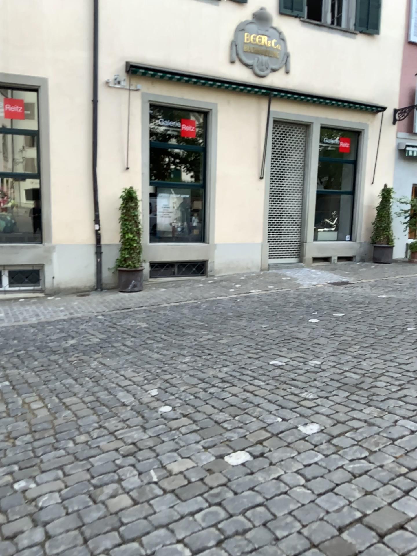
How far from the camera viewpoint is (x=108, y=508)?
2285mm

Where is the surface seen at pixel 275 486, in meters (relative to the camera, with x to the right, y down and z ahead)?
(0.34, 1.09, 2.38)

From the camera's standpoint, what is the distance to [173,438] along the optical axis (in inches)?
118

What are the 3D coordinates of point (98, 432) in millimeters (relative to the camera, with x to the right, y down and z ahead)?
(-770, 1075, 3170)

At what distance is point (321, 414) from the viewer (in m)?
3.20

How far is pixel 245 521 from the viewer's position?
2.12 m

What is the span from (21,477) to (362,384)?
8.51 ft

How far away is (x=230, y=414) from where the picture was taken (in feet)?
10.8

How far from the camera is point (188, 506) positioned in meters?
2.26

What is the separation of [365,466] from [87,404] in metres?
2.20

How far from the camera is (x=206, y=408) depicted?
3455mm

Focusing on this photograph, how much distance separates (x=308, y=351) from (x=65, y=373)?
2.46 metres

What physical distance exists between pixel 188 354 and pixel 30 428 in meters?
1.98

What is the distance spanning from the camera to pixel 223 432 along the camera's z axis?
3033 mm

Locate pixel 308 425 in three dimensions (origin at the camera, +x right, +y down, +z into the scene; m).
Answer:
(0.66, 0.99, 3.04)

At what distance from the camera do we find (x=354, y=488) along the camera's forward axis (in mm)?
2316
